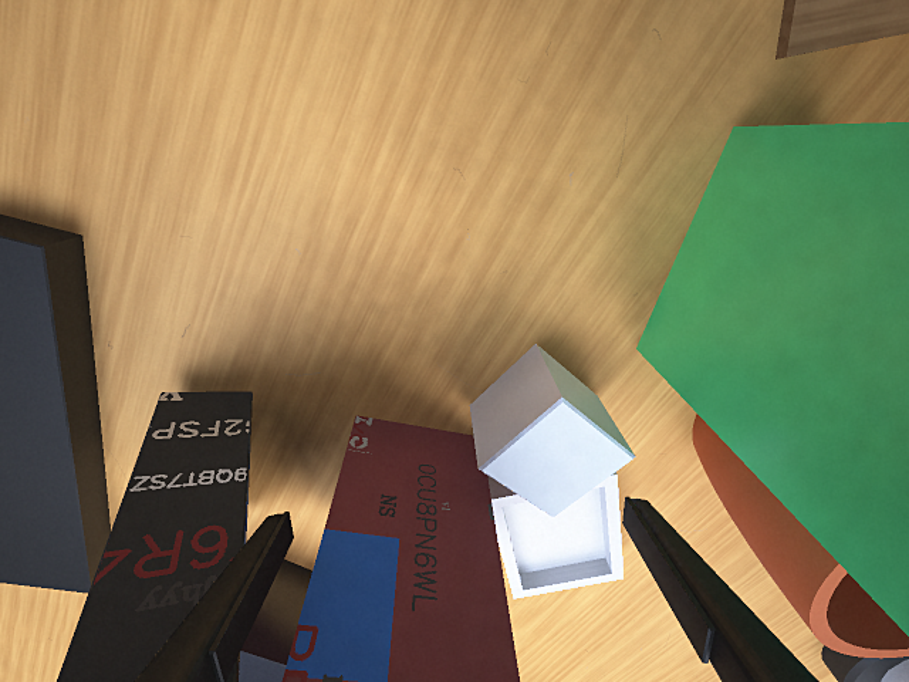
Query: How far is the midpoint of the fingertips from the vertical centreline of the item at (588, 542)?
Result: 0.097 m
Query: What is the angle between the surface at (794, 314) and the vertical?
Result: 0 degrees
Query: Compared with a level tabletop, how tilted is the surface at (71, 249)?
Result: 90 degrees
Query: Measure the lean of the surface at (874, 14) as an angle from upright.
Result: 90 degrees
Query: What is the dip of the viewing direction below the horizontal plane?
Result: 63 degrees
